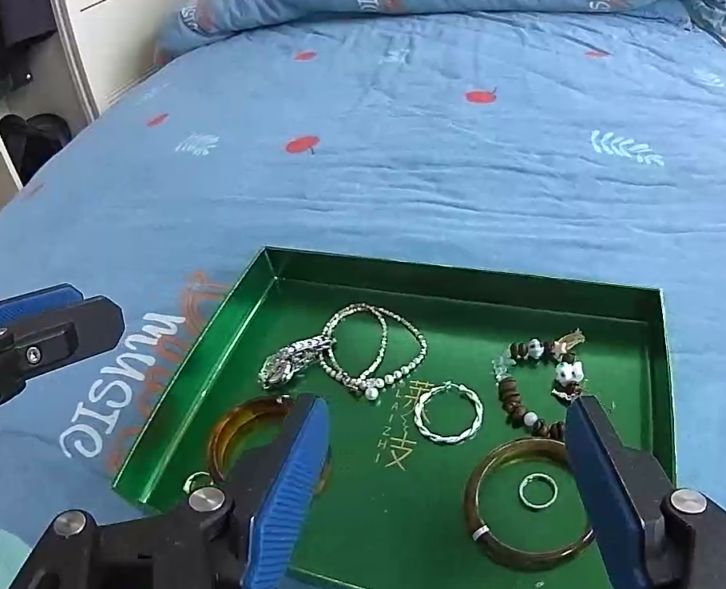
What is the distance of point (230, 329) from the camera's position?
1.158 feet

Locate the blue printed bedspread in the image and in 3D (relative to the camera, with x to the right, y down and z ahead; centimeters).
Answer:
(516, 178), at (15.0, -11.6, 46.3)

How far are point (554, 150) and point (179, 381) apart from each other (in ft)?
1.430

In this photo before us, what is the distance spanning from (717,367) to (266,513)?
310 mm

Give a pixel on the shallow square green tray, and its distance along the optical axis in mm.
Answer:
(664,369), 245 mm

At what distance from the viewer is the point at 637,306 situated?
0.292 meters

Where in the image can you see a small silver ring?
(540,489)

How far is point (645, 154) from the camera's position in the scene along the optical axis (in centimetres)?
46.8

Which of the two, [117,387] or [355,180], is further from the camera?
[355,180]

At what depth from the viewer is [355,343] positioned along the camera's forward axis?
0.337m

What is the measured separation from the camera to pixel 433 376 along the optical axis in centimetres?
30.7

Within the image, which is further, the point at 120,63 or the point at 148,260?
the point at 120,63

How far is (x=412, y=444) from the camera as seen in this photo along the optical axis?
27.5 cm

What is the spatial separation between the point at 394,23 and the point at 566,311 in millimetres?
923

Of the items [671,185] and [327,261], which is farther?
[671,185]

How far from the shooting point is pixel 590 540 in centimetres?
20.6

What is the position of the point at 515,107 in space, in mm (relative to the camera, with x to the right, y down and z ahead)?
(192, -244, 585)

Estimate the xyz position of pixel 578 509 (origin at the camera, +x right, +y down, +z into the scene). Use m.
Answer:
(0.109, 0.116, 0.224)

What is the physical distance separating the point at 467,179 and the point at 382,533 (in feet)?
1.152

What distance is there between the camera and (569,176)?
454 millimetres
